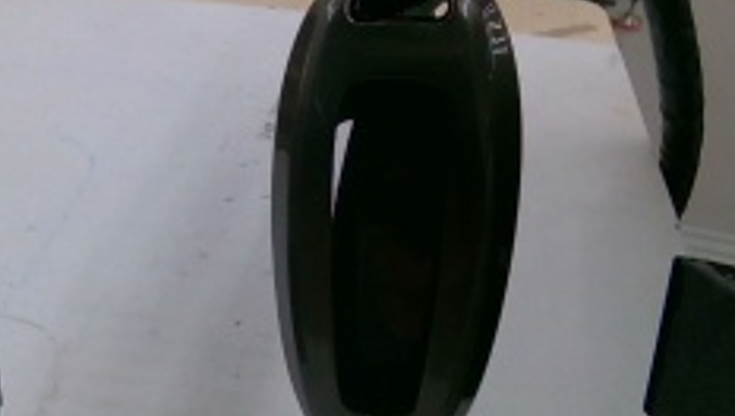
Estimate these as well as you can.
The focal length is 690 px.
Input: How far does the camera sit from point x=572, y=140, in inches?
Output: Around 16.4 inches
Input: Let me know whether point x=682, y=288 is farther from the camera than 8.4 inches. (yes/no)
Output: No
Input: Hey, which is nearer the camera, point x=613, y=237 or point x=354, y=184?
Output: Point x=354, y=184
